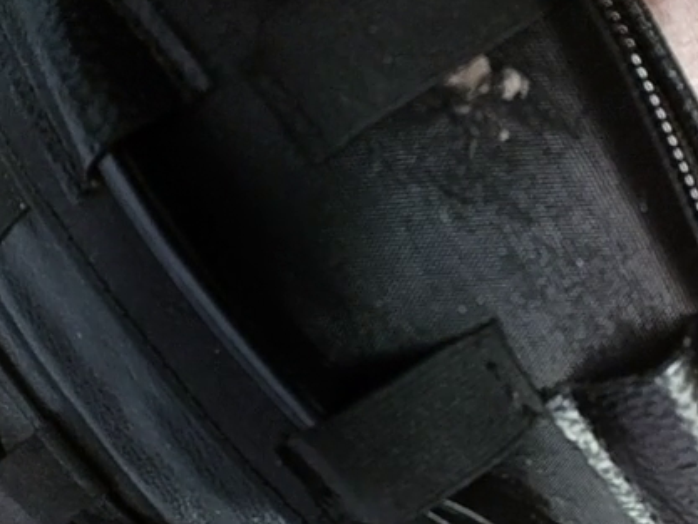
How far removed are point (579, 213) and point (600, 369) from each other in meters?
0.02

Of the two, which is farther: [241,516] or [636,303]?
[241,516]

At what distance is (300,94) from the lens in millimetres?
71

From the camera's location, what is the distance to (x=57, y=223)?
0.274 feet

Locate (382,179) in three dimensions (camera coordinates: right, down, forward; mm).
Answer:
(4, -11, 73)

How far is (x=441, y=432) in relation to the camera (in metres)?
0.08

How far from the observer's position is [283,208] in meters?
0.08

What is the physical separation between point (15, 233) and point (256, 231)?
0.04m

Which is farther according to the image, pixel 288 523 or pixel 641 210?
pixel 288 523

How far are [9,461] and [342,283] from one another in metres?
0.08

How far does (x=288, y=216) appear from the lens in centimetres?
7.8

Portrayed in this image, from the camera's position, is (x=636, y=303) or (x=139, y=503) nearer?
(x=636, y=303)

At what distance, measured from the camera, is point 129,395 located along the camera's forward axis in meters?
0.09

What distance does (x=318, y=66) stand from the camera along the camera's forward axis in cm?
6.9

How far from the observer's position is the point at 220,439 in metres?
0.09

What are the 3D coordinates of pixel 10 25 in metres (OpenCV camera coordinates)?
(-0.056, -0.038, 0.077)

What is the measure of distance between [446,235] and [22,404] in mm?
88

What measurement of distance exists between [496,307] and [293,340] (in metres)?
0.03

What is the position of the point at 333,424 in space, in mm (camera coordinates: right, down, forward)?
(-2, 22, 75)

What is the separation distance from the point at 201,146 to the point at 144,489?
6.5 centimetres

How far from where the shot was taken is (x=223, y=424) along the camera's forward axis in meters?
0.09
